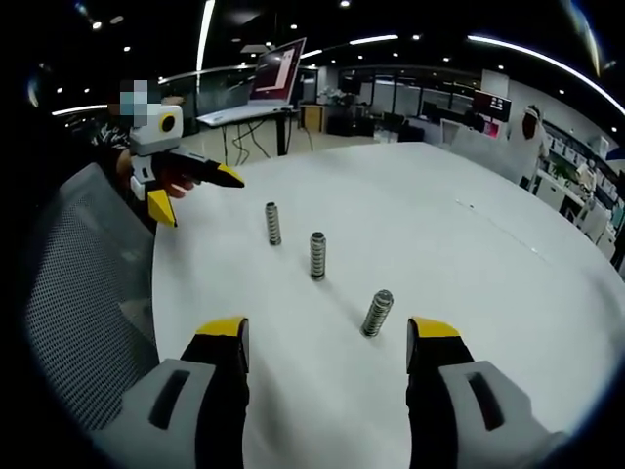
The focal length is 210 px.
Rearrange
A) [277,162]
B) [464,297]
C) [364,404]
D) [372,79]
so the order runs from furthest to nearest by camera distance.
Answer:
[372,79], [277,162], [464,297], [364,404]

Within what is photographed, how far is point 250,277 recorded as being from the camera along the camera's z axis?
0.732 feet

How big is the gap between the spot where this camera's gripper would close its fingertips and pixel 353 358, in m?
0.057

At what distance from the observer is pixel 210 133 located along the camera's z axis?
158.01 inches

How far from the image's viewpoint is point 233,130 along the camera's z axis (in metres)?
3.410

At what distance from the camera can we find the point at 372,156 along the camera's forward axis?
0.637m

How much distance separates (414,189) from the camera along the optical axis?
44.0 cm

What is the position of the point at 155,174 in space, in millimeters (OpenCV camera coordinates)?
(-226, -79, 210)

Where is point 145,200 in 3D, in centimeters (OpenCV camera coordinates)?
(-19.0, -3.4, 16.3)

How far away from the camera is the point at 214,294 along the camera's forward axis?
0.199 m

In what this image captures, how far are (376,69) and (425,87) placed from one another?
4.543 ft

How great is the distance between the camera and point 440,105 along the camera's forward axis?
3325mm

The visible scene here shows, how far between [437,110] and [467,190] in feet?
14.411

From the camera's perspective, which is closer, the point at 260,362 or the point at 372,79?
the point at 260,362

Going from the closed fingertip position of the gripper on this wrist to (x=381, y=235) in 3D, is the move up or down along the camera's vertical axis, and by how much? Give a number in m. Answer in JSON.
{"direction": "up", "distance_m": 0.056}

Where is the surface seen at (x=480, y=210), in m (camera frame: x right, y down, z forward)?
(0.380, -0.050, 0.380)

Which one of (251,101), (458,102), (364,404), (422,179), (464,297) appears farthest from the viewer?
(458,102)

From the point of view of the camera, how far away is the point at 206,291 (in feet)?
0.660

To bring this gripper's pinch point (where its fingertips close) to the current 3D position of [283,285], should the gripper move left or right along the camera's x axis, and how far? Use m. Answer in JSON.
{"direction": "left", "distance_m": 0.043}

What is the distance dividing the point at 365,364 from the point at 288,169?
1.539 feet

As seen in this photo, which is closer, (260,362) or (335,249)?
(260,362)

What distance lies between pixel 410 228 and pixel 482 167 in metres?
0.873

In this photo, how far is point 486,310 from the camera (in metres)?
0.174

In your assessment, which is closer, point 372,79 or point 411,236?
point 411,236

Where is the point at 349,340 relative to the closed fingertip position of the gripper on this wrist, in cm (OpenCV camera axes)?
(2.2, 3.5, 3.9)

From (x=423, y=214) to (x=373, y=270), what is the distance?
0.183 metres

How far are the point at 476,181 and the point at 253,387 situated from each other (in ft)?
2.607
